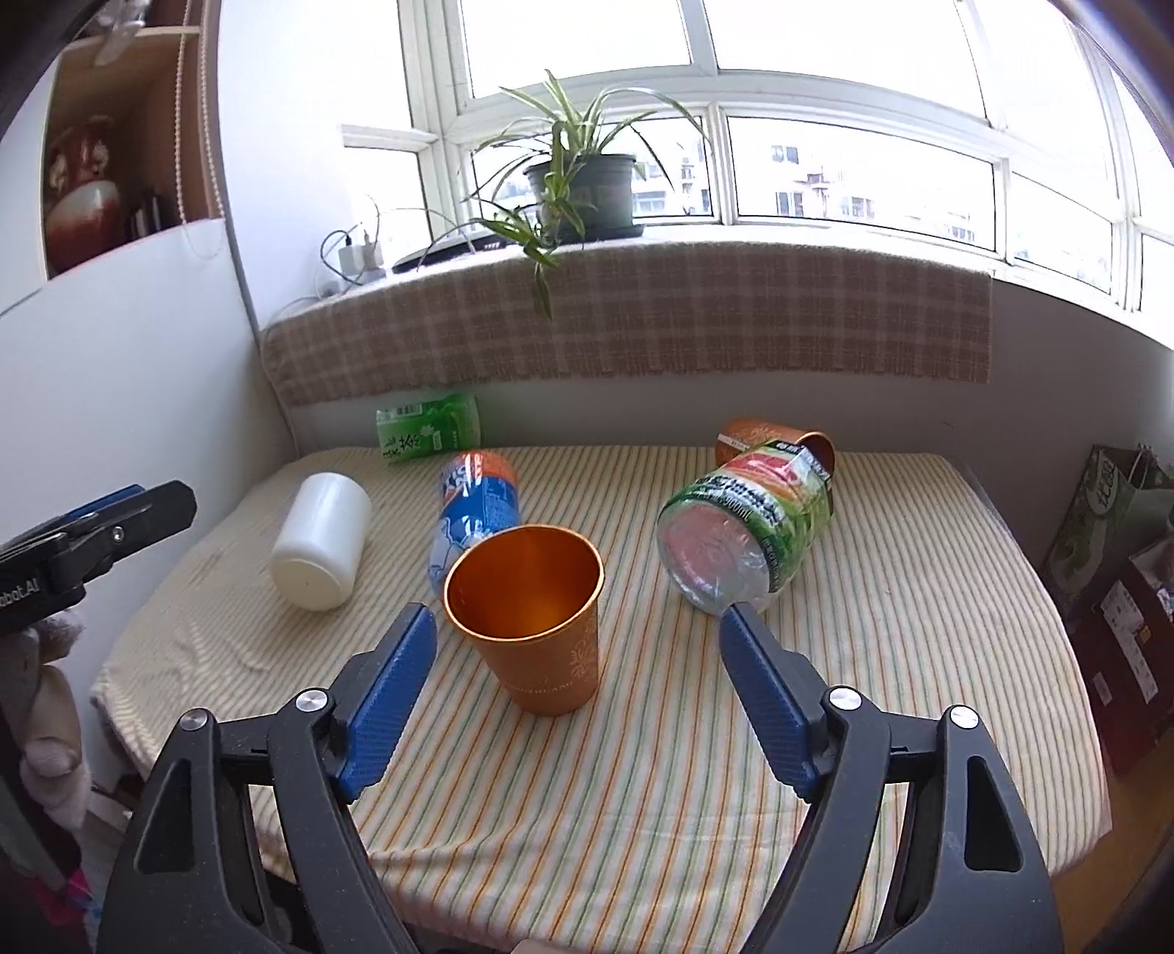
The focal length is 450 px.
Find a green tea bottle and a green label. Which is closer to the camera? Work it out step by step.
Green tea bottle: pixel (430, 437), depth ≈ 47.3 cm
Green label: pixel (748, 533), depth ≈ 21.3 cm
Compare the depths: 21.3 < 47.3
Closer to the camera: green label
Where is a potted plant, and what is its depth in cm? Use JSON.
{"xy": [580, 188], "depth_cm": 46.3}
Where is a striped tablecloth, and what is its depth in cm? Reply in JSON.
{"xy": [880, 660], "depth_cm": 20.7}
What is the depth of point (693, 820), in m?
0.161
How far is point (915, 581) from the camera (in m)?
0.248
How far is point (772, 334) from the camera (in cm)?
39.4
